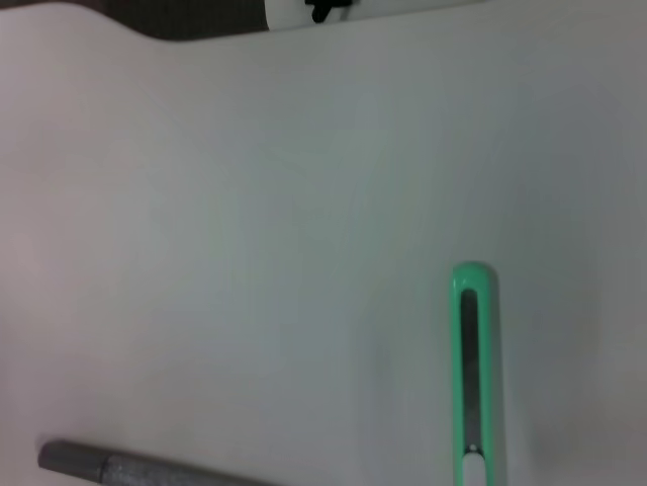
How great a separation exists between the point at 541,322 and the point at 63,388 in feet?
0.706

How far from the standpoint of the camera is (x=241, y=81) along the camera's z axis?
25.8cm

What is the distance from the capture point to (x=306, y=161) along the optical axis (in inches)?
10.14

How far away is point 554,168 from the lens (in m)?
0.241

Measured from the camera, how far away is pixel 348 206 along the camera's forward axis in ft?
0.842

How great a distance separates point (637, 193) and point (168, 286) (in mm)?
196

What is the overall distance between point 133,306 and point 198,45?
0.118 meters

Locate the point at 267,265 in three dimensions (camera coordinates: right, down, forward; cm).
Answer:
(-2.1, 0.9, 26.6)

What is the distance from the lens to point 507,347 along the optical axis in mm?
252

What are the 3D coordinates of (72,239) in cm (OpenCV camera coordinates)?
(-11.0, -0.3, 28.0)

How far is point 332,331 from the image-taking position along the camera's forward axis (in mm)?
265

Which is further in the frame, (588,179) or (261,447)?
(261,447)

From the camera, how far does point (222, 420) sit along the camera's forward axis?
27.8 cm

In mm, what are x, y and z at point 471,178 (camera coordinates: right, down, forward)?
(62, -27, 247)

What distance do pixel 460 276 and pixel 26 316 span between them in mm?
198

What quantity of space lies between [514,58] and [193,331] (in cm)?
17.5

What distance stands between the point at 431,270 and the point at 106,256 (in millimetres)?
144

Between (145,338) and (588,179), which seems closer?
(588,179)

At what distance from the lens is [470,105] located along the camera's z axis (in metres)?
0.244

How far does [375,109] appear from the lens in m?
0.250

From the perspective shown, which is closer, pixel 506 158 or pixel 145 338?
pixel 506 158
